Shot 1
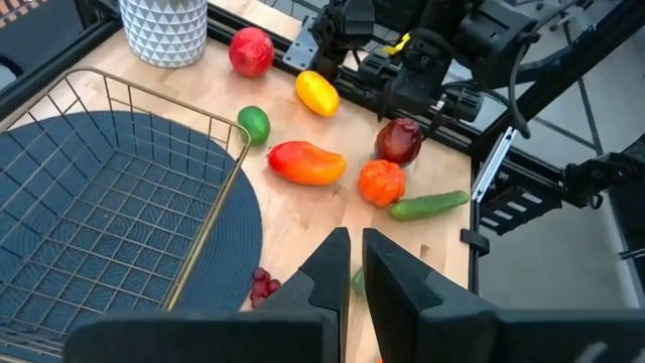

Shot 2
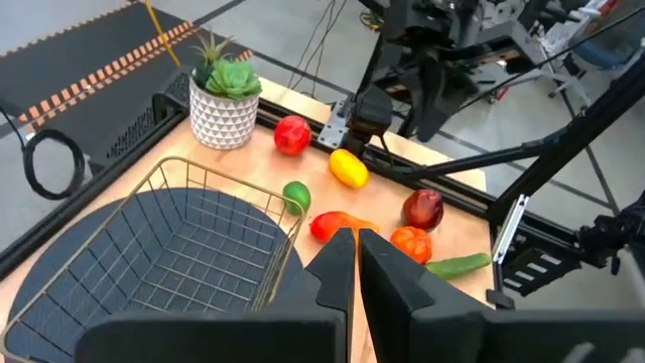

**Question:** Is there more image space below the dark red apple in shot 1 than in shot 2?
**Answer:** Yes

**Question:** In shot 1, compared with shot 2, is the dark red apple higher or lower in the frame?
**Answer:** Higher

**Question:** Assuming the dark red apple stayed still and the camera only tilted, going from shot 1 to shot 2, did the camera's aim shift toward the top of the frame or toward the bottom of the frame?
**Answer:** Toward the top of the frame

